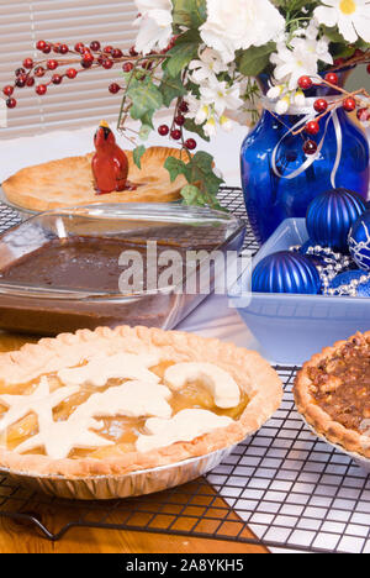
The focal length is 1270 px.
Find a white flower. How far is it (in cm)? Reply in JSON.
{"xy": [295, 62], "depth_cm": 125.4}
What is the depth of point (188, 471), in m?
1.017
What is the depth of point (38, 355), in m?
1.184
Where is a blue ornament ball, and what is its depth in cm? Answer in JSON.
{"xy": [286, 274], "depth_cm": 120.8}
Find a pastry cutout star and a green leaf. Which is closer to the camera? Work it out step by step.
Pastry cutout star: pixel (65, 437), depth ≈ 104.9 cm
Green leaf: pixel (183, 53), depth ≈ 132.3 cm
Compare the depths: 104.9 < 132.3
Closer: pastry cutout star
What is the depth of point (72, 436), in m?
1.050
